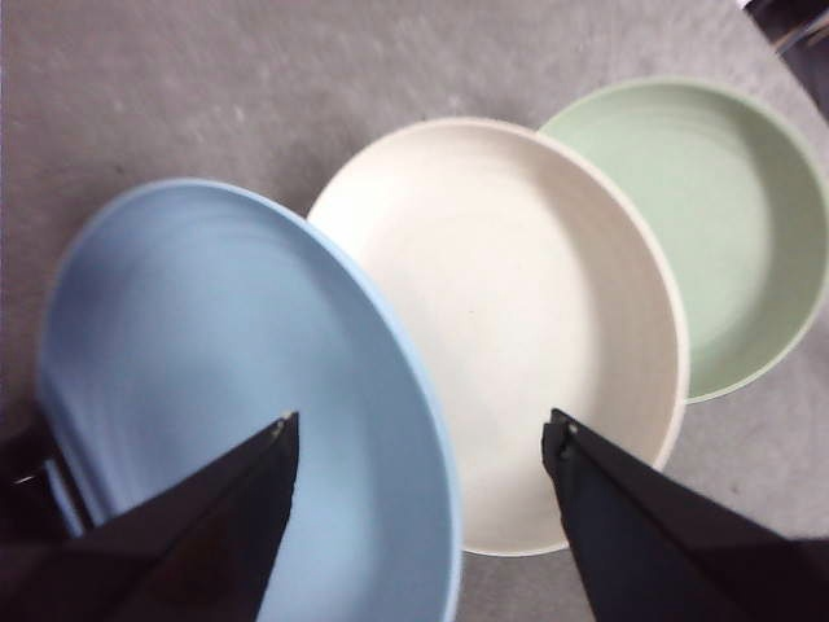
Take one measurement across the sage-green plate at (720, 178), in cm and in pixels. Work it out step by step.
True size ≈ 17.8 cm
Edge pixels: (641, 81), (789, 350)
Size in pixels = √((789 - 641)² + (350 - 81)²) = 307 px
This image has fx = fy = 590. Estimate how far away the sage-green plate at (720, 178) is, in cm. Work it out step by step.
Distance from the camera = focal length × true size / size in pixels = 590 × 17.8 / 307 = 34.2 cm
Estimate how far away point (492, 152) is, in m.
0.26
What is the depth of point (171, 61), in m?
0.40
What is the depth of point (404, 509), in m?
0.19
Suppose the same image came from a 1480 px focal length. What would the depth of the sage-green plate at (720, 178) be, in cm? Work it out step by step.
Distance from the camera = focal length × true size / size in pixels = 1480 × 17.8 / 307 = 85.8 cm
